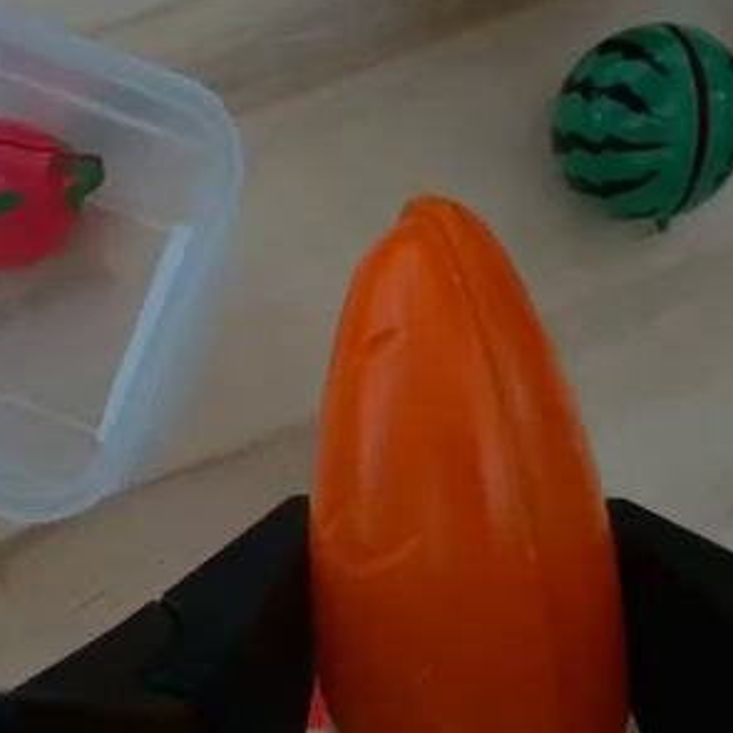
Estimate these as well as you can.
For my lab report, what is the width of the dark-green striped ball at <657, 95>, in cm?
5.9 cm, roughly.

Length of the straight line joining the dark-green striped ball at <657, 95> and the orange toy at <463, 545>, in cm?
That's roughly 20.3 cm.

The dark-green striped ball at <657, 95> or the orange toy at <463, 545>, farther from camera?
the dark-green striped ball

